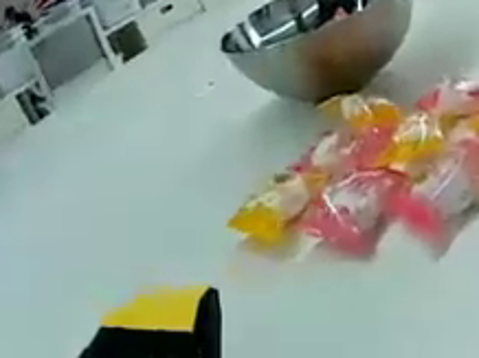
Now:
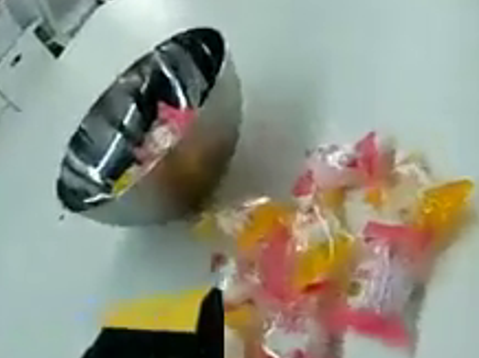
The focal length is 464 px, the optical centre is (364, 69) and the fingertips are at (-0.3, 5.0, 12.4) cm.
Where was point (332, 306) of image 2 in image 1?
[397, 191]
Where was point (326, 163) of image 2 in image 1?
[453, 88]
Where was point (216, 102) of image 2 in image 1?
[384, 14]
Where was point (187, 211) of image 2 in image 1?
[322, 98]
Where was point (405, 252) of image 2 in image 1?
[477, 163]
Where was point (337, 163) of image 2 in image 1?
[462, 91]
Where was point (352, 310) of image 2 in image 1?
[410, 197]
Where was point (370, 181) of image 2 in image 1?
out of view
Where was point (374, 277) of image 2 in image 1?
[441, 175]
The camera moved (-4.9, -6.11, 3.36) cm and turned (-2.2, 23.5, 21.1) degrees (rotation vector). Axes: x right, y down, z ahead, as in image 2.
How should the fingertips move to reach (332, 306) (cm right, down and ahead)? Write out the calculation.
Same point in image 1: (397, 191)
Lens distortion: too large to triangulate
Depth ≈ 23.5 cm
Right of the camera ≈ -1.8 cm
Down from the camera ≈ 13.3 cm
From the fingertips = (right, down, depth) - fingertips = (-1.8, 13.3, 23.5) - (-0.3, 5.0, 12.4) = (-1.5, 8.3, 11.1) cm
If I closed now, would that point be between the fingertips? no
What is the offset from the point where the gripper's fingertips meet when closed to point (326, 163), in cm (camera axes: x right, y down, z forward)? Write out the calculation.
Same point in image 1: (453, 88)
Lens distortion: small
Without the rotation = (453, 88) rotated by (2.2, -23.5, -21.1) degrees = (262, 72)
Disparity in y = 72 - 163 = -91 px
Pixels from centre = 72 - 69 = 3 px
Depth = (focal length · move down - pixels from centre · move ahead) / disparity = (464 · (-6.11) - 3 · 3.36) / (-91) = (-2835.04 - 10.08) / (-91) = -2845.12 / (-91) = 31.3 cm
Right of the camera ≈ -2.6 cm
Down from the camera ≈ 6.5 cm
From the fingertips = (right, down, depth) - fingertips = (-2.6, 6.5, 31.3) - (-0.3, 5.0, 12.4) = (-2.3, 1.5, 18.9) cm
If I closed now, would that point be between the fingertips? no
